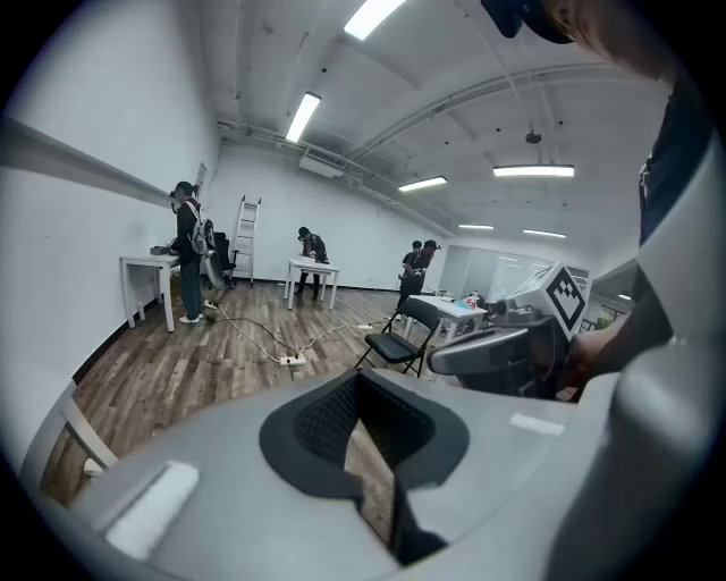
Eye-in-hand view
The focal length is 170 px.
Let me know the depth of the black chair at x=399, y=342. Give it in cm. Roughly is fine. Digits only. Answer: 154
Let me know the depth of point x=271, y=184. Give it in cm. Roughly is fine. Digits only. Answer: 352
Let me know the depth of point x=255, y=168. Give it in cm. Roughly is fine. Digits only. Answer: 322
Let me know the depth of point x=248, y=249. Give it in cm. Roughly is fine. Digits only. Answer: 356
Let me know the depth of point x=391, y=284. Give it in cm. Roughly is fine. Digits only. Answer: 611
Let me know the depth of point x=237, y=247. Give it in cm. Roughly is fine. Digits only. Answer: 342
